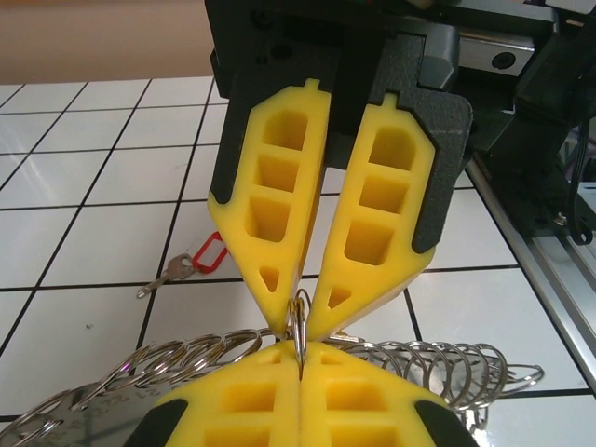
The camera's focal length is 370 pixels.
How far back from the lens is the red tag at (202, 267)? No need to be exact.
around 0.31 m
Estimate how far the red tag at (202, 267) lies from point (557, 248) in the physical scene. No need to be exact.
around 0.30 m
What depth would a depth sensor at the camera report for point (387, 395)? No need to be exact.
around 0.07 m
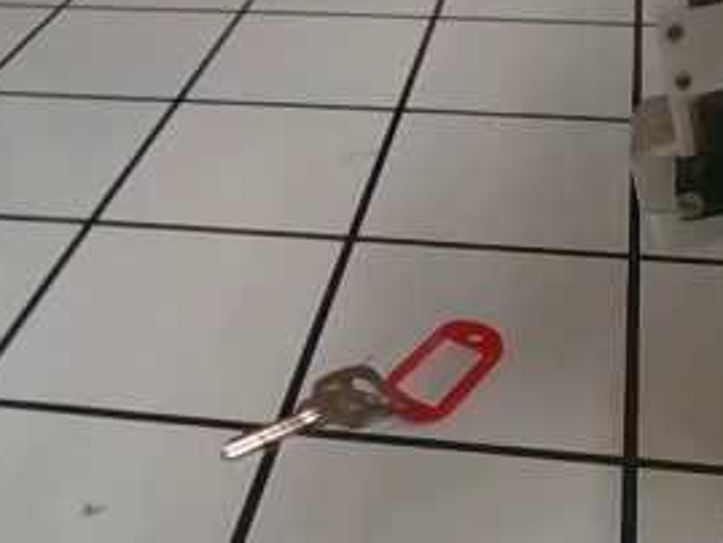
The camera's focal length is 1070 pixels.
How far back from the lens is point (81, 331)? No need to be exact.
around 0.35 m
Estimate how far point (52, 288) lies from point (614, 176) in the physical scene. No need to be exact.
around 0.21 m
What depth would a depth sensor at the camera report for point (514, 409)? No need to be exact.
around 0.31 m
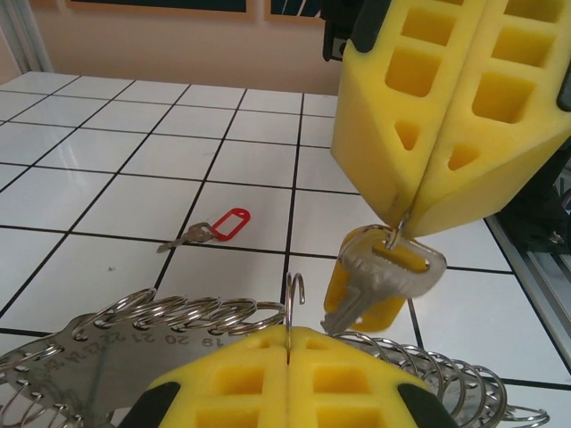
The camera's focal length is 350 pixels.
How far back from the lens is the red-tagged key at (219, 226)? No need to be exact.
around 0.33 m
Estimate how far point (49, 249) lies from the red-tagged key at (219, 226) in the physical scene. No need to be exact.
around 0.15 m
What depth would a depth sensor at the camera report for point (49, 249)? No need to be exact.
around 0.30 m
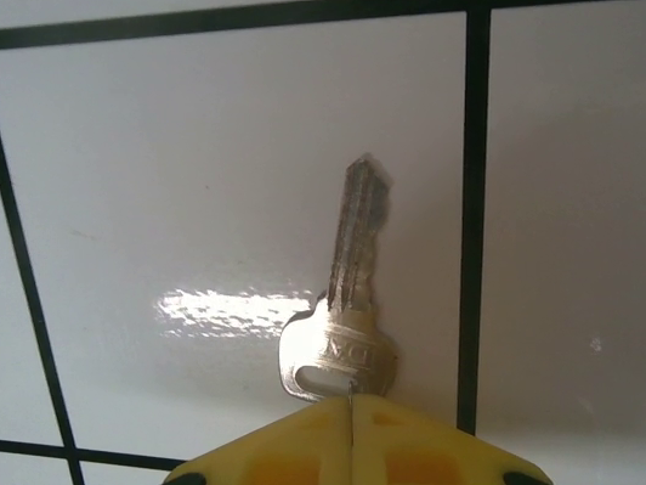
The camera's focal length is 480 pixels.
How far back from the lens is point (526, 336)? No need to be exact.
around 0.09 m
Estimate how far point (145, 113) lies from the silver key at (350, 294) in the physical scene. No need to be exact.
around 0.05 m
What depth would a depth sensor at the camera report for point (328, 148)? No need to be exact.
around 0.09 m
